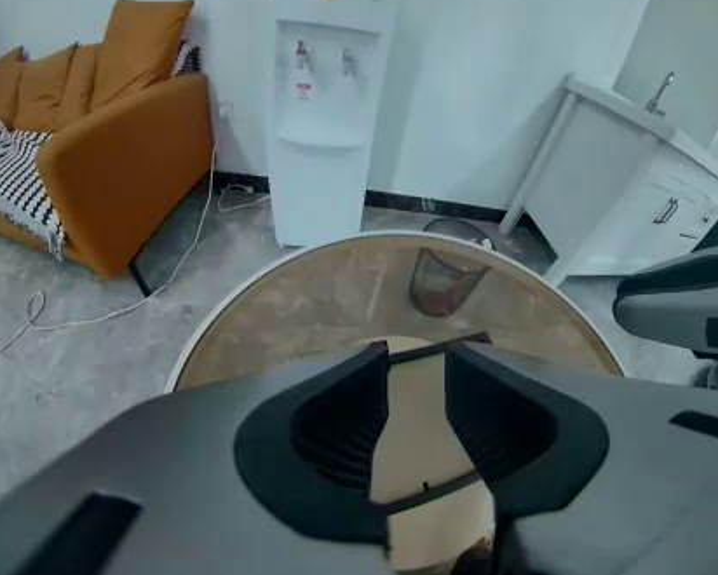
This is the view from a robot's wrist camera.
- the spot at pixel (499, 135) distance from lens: 844 mm
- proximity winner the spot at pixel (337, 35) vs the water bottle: No water bottle visible
